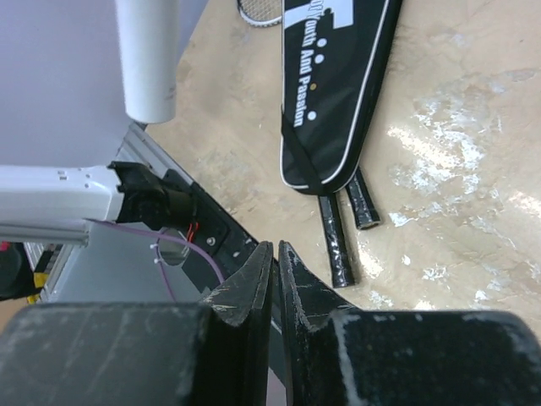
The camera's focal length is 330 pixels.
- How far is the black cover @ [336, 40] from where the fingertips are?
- 14.5 inches
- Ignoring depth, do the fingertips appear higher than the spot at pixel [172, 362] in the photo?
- Yes
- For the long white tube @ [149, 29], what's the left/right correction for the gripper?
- Left: 5.4 inches
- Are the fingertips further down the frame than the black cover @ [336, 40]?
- Yes
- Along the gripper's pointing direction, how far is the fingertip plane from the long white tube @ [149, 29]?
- 11.7 inches
